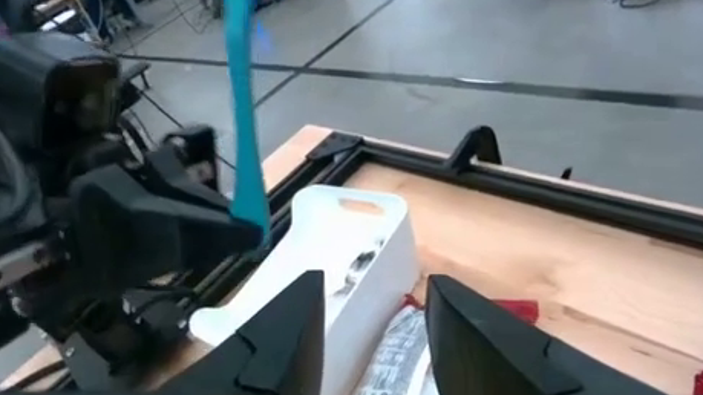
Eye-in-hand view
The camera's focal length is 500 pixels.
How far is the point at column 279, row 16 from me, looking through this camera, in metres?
4.38 meters.

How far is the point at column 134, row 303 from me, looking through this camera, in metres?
0.54 meters.

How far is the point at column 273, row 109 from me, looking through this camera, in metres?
2.98 meters.

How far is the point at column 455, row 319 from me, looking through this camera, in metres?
0.08 meters.

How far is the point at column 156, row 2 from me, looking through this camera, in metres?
5.42 meters.

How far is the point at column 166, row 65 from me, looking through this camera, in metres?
4.42 meters.

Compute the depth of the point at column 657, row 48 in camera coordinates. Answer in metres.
2.20 meters.

